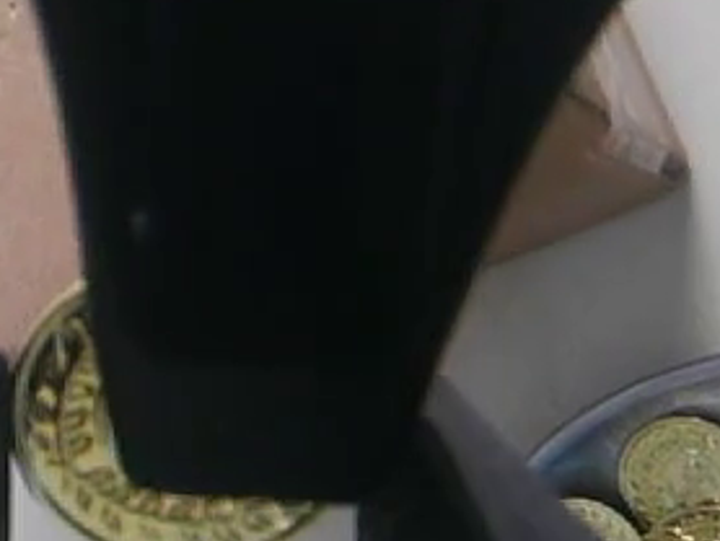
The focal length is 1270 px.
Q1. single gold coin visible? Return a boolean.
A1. True

